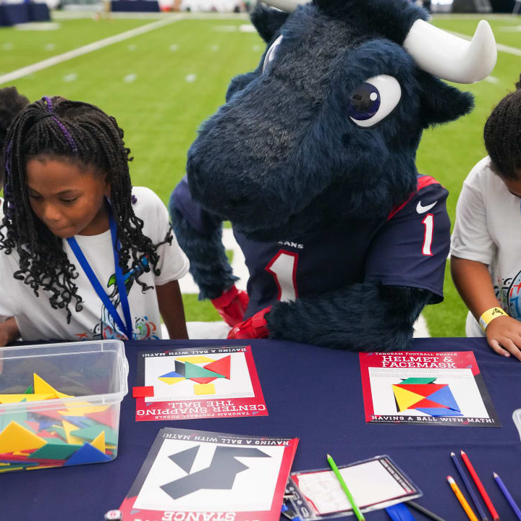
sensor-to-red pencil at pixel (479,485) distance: 1109 millimetres
